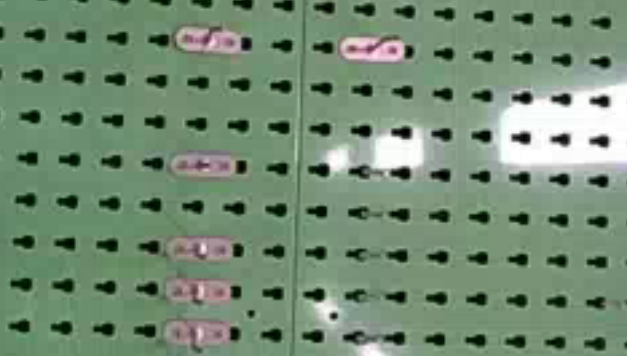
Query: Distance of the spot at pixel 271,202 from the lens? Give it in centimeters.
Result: Close to 69.5 cm.
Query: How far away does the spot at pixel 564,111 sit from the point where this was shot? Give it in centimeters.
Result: Somewhere near 75.3 cm.
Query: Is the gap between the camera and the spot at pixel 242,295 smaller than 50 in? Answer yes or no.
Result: Yes
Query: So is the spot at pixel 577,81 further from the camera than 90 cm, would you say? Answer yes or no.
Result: No
